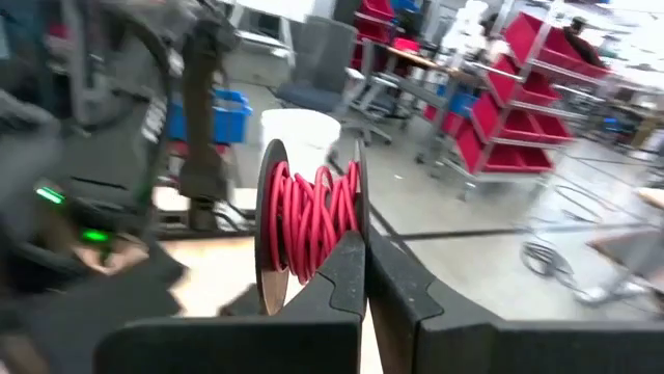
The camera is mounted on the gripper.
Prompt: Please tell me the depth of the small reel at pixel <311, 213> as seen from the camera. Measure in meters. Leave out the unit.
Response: 0.1

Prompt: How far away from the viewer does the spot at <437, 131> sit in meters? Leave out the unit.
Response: 3.5

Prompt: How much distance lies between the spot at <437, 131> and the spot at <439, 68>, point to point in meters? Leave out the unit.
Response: 0.6

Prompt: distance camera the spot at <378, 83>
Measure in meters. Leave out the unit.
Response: 3.6

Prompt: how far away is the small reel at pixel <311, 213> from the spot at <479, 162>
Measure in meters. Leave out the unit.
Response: 3.2

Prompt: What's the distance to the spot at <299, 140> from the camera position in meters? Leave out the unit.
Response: 1.8

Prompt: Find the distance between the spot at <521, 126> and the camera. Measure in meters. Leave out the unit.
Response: 3.0

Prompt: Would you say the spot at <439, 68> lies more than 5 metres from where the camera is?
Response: No

